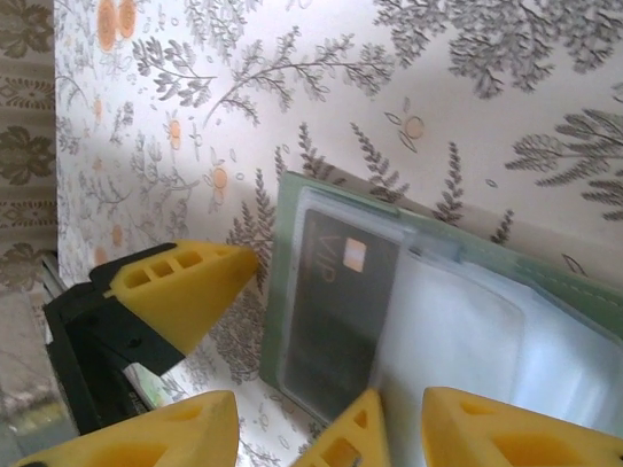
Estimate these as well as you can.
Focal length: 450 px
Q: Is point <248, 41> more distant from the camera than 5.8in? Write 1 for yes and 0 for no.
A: 1
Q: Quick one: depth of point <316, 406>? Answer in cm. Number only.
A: 18.9
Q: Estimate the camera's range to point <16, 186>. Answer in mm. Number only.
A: 534
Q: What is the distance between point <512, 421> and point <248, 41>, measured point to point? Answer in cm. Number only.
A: 19.8
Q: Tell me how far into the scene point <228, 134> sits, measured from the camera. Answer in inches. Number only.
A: 9.2
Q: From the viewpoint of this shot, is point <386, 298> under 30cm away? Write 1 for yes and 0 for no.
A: 1
